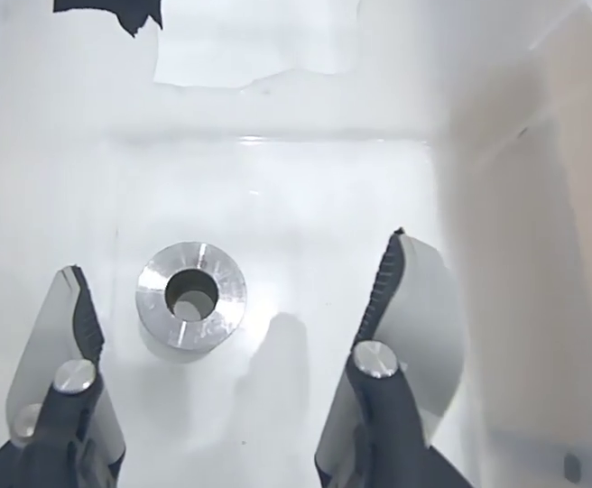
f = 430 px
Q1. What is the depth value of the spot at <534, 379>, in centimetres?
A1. Approximately 17.1 centimetres

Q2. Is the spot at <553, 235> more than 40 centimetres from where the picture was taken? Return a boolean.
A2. False

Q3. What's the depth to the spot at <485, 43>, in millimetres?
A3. Approximately 174 millimetres

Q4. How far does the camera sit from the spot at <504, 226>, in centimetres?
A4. Approximately 19.2 centimetres

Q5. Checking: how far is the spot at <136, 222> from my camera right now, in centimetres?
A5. Approximately 20.0 centimetres

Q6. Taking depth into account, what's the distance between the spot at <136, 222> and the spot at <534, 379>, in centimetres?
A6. Approximately 18.1 centimetres

